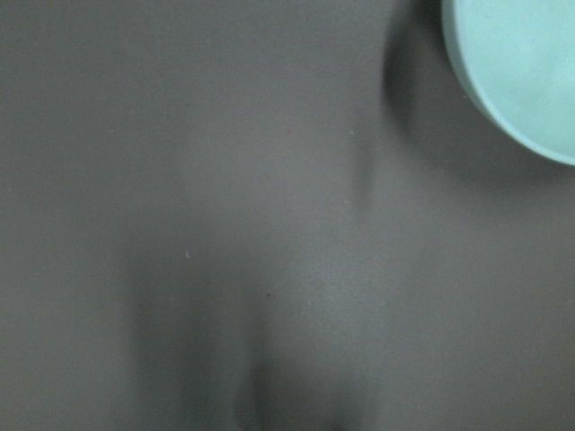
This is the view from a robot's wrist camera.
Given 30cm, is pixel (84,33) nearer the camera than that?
Yes

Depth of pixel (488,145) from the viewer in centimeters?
21.9cm

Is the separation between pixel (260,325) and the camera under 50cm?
Yes

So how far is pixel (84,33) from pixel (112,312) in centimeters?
15.0cm

